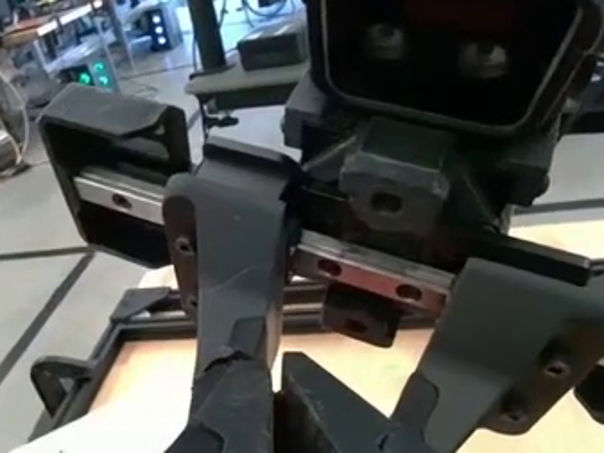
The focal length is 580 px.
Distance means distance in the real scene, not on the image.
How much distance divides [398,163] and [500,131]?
23 millimetres

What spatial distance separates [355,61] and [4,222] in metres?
3.568

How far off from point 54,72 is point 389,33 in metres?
5.059

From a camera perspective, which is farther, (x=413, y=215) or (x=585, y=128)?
(x=585, y=128)

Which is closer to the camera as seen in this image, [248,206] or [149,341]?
[248,206]

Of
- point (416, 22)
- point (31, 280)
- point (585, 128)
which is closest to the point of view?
point (416, 22)

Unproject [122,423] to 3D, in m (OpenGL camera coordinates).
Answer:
(-0.113, -0.124, -0.346)

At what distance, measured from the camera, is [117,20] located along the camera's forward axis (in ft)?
17.561

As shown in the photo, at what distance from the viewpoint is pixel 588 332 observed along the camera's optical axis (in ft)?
0.382

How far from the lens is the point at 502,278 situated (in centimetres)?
11.7

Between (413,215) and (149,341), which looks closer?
(413,215)

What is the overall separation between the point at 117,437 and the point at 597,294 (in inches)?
11.73

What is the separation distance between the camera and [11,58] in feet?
14.665

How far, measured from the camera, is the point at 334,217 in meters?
0.146

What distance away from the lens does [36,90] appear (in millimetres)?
4587

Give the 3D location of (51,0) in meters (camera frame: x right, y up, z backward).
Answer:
(-2.166, 1.950, -4.877)

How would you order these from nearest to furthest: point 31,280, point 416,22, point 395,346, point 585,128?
point 416,22 < point 395,346 < point 585,128 < point 31,280

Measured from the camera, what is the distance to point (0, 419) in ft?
5.802

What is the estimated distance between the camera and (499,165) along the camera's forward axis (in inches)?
5.33

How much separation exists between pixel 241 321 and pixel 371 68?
61 millimetres

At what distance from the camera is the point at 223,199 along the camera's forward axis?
127 mm

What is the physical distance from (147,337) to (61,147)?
0.524 meters

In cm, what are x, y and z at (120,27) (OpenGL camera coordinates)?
(-170.4, 186.0, -537.8)
